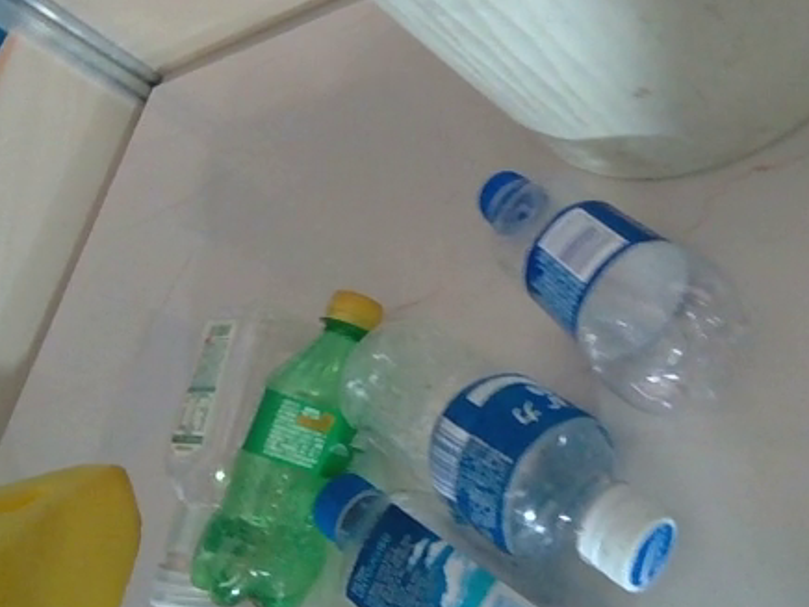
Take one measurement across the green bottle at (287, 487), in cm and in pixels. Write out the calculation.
Actual size ≈ 15.5 cm
Opposite edges: (241, 600), (368, 297)
Size in pixels = √((368 − 241)² + (600 − 297)²) = 329 px
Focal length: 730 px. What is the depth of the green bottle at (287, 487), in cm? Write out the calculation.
Depth = focal length × actual size / size in pixels = 730 × 15.5 / 329 = 34.4 cm
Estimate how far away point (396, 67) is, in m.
0.536
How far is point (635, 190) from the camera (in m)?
0.364
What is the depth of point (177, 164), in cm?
68.0
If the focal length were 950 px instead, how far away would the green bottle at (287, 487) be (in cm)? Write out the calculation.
Depth = focal length × actual size / size in pixels = 950 × 15.5 / 329 = 44.8 cm
